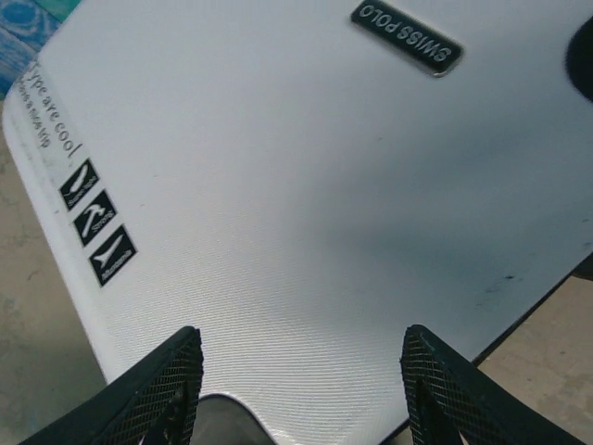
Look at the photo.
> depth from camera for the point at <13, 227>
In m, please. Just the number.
0.577
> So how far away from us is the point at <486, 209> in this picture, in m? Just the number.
0.124
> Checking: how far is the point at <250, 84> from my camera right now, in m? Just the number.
0.178
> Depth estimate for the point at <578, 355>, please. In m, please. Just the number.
0.267
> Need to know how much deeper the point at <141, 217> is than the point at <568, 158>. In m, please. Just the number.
0.065
